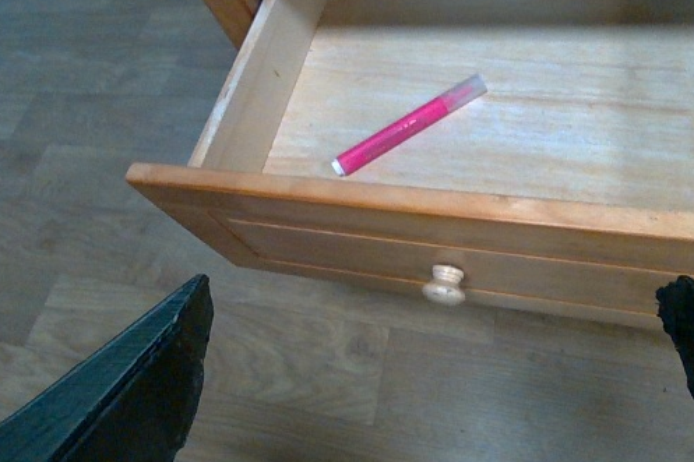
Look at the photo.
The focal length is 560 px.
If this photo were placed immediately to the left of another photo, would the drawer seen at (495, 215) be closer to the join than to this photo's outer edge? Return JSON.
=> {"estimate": "yes"}
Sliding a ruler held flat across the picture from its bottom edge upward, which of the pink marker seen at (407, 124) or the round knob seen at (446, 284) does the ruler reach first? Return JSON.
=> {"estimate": "the round knob"}
